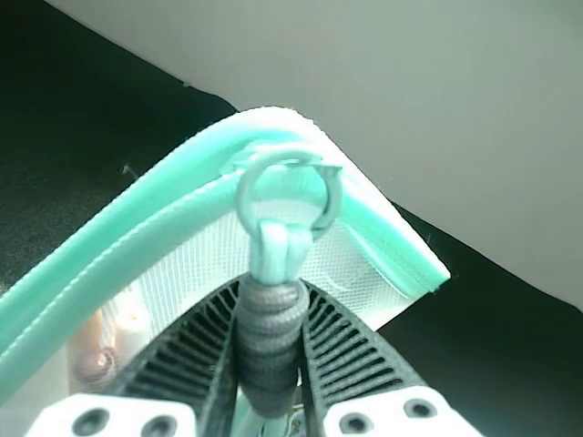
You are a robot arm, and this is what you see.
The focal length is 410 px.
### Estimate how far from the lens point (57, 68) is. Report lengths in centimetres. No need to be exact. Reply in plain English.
From the viewpoint of this photo, point (57, 68) is 40 centimetres away.

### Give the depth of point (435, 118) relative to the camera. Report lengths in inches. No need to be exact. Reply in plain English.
Point (435, 118) sits 13 inches from the camera.

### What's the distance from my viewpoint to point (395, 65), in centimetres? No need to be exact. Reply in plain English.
The estimated depth of point (395, 65) from the camera is 31 centimetres.

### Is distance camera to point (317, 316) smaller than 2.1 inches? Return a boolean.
false

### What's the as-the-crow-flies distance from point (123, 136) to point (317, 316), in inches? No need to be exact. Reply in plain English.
The real-world distance between point (123, 136) and point (317, 316) is approximately 12 inches.

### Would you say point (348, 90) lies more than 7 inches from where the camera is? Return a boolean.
true

